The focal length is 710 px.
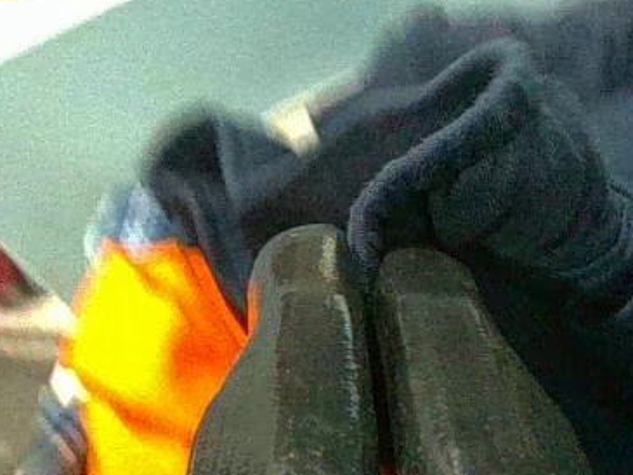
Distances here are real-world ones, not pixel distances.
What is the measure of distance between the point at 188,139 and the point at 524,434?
10.6 cm

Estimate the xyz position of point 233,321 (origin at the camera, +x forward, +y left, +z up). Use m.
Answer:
(0.139, 0.017, -0.017)

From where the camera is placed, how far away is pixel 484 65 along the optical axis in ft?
0.33

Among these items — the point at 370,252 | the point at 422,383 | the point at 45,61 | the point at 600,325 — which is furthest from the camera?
the point at 45,61

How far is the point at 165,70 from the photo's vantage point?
12.26 inches

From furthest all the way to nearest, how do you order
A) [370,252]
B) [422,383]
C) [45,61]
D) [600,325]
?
[45,61] > [600,325] > [370,252] > [422,383]

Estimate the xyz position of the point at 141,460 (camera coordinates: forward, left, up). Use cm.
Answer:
(16.1, 4.0, -5.1)

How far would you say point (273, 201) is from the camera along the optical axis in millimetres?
127

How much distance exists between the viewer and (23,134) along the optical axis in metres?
0.30

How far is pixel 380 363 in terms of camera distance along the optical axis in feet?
0.24

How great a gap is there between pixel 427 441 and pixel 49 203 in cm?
29.9

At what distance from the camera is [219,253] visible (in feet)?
0.45

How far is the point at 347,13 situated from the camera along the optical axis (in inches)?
12.98

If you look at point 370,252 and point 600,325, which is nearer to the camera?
point 370,252

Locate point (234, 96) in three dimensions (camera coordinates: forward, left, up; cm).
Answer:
(33.0, 3.9, 6.7)

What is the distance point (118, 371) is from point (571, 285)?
9.6cm

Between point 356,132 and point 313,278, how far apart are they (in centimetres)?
4.5

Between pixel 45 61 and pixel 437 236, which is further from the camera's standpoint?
pixel 45 61

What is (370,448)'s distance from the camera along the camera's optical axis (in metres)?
0.06

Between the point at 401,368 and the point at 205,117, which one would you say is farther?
the point at 205,117

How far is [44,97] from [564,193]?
0.26 meters

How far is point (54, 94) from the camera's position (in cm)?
29.9
